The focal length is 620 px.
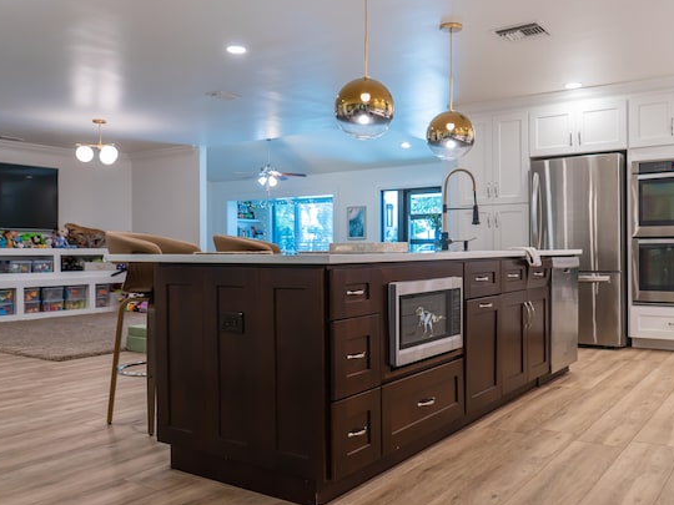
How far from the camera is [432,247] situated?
10.9 meters

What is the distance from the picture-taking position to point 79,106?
6.19m

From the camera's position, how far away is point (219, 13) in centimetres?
376

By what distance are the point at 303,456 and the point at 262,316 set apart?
1.58 ft

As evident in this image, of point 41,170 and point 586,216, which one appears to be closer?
point 586,216

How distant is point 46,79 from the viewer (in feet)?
17.2

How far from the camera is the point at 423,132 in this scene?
7865mm

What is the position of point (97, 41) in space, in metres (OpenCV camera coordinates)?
(-1.62, -1.43, 4.29)

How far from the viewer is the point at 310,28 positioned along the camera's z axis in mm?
4008

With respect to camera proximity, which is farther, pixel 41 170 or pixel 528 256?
pixel 41 170

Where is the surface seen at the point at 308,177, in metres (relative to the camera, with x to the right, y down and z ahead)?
(-0.53, -1.43, 11.88)

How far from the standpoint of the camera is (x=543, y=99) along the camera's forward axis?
5.62 meters

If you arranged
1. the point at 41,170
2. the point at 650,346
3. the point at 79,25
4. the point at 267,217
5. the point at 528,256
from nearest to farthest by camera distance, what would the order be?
the point at 528,256
the point at 79,25
the point at 650,346
the point at 41,170
the point at 267,217

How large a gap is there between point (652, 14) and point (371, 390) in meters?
3.03

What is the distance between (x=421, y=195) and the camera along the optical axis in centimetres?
1079

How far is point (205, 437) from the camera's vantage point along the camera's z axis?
230cm

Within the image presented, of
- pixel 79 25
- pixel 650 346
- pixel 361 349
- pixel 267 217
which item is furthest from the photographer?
pixel 267 217

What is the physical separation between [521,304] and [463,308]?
71 centimetres

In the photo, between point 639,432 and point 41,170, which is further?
point 41,170

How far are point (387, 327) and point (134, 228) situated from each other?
8.08 m

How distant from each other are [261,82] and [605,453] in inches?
159

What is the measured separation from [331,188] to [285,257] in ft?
31.5

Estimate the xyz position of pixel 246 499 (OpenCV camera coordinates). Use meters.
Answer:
(-0.31, 0.84, 2.12)
